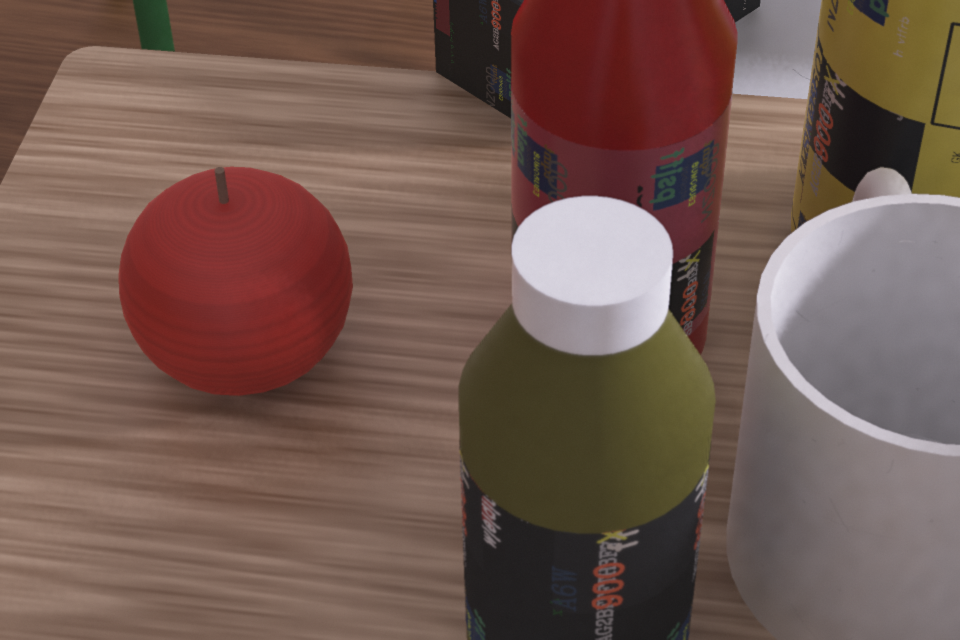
Which is further into the scene, point column 608, row 534 or point column 835, row 105? point column 835, row 105
what's the gap in depth from the bottle seen at column 584, row 438 to point column 516, row 85
Use centimeters. Digits only. 9.2
Let me know the depth of the mug seen at column 835, row 478. Use centimeters. Digits only. 37.9
Depth of point column 746, row 17 from the viewer? Use centimeters. Digits only. 60.7
Say which is nearer to the lens: point column 689, row 214 or point column 584, row 441. point column 584, row 441
